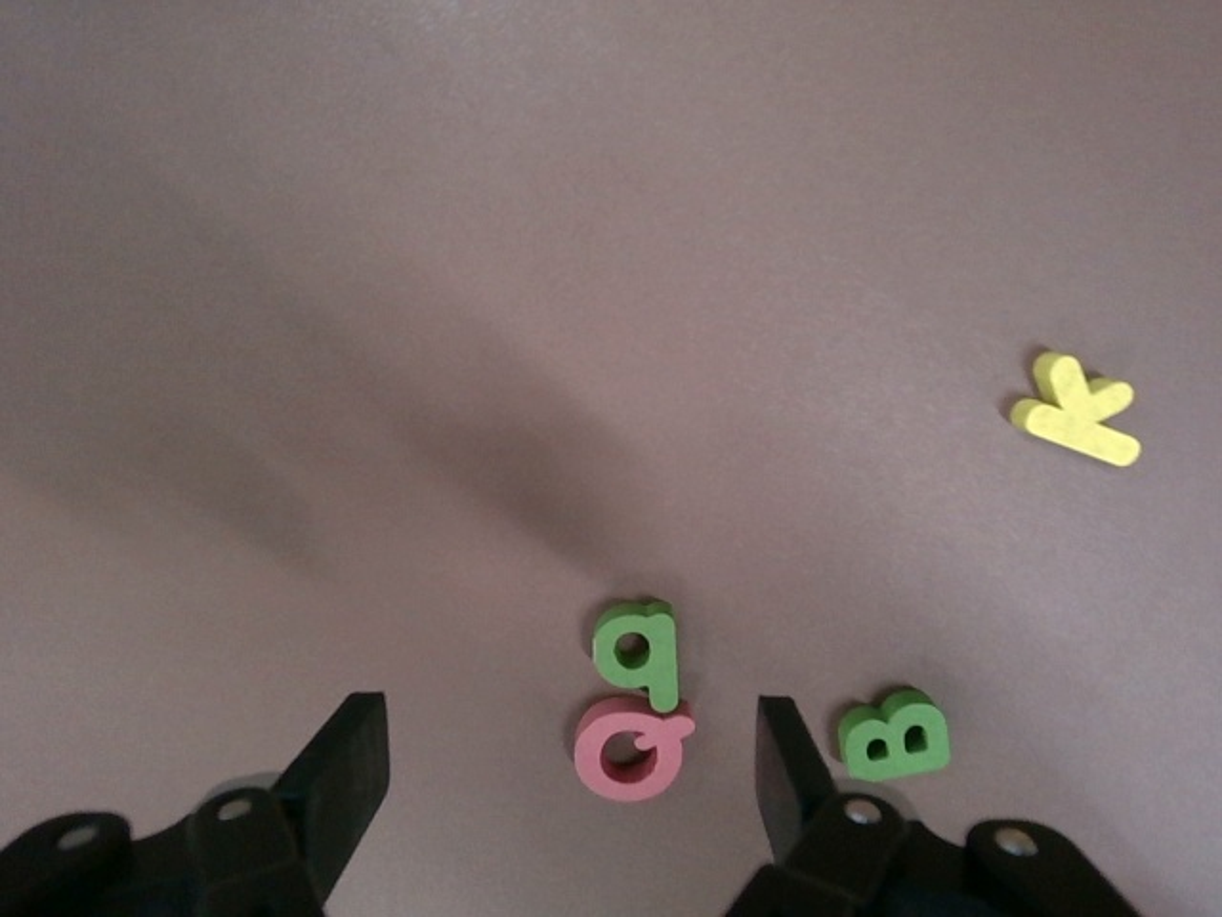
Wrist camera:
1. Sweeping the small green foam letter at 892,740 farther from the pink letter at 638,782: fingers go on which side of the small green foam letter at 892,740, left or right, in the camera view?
Left
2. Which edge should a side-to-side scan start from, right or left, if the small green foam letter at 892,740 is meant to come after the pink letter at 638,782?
Left
